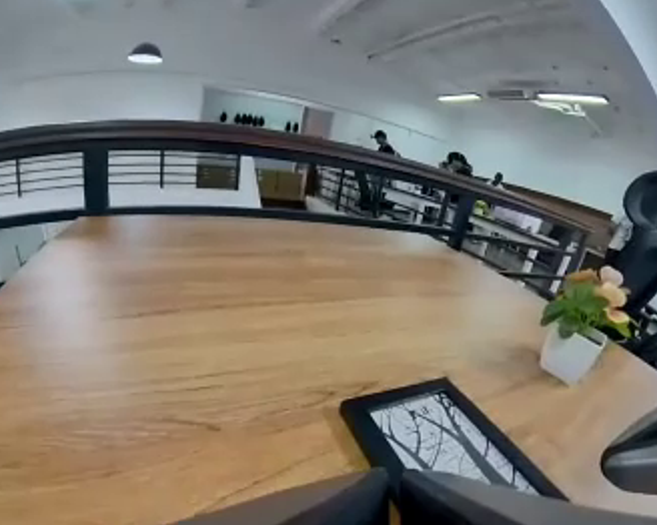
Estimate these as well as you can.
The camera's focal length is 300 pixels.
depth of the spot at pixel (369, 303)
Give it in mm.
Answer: around 417 mm
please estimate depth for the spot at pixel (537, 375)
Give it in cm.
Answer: around 29.3 cm
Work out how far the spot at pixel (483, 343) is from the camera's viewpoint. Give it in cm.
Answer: around 35.4 cm
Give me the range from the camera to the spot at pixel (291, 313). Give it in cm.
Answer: around 36.0 cm
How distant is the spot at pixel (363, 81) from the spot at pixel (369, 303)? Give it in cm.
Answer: around 643.7 cm
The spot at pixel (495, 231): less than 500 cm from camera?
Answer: yes
